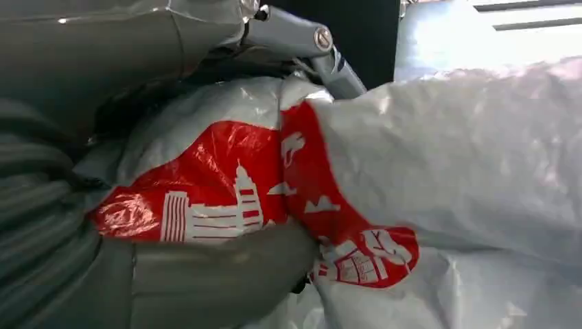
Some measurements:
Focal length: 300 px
- measured depth of the spot at pixel (x=358, y=66): 0.247 meters
- the spot at pixel (x=358, y=66) → the spot at pixel (x=366, y=52) length: 0.013 meters
- depth to the spot at pixel (x=366, y=52): 0.241 meters
- the spot at pixel (x=388, y=41) camera depth: 0.239 meters
